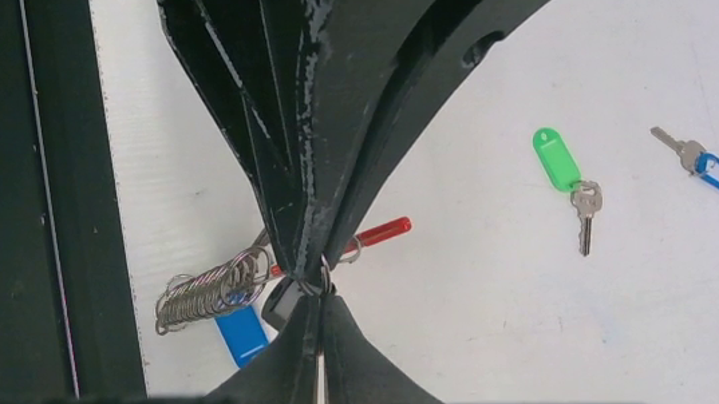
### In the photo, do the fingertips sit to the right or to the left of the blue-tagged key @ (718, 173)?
left

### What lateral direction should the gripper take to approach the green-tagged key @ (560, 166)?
right

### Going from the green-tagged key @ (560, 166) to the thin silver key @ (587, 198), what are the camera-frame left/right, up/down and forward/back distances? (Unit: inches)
right: 0.8 in, down: 0.9 in, forward: 0.2 in

